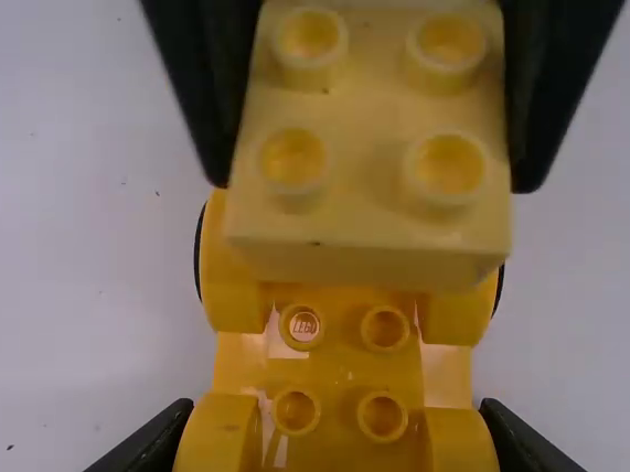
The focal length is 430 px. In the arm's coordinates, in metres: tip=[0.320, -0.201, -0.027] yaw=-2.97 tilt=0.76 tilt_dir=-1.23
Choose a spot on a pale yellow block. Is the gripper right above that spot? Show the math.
Pale yellow block: at (369, 167)
Going straight down, the gripper lands at: (331, 425)
Gap right in the image: about 0.014 m
Gap up in the image: about 0.032 m
Image right, in the arm's axes = (cos(yaw), sin(yaw)) = (cos(-2.97), sin(-2.97)) = (-0.985, -0.171)
Image up, in the arm's axes = (-sin(yaw), cos(yaw)) = (0.171, -0.985)
Move = gap right * image right + gap up * image up = 0.014 * (-0.985, -0.171) + 0.032 * (0.171, -0.985) = (-0.008, -0.034) m
Target = tip + move = (0.320, -0.201) + (-0.008, -0.034) = (0.312, -0.235) m
Distance to move = sqrt((-0.008)^2 + (-0.034)^2) = 0.035 m
Lined up (within 0.02 m)? 0.035 >= 0.02, so no
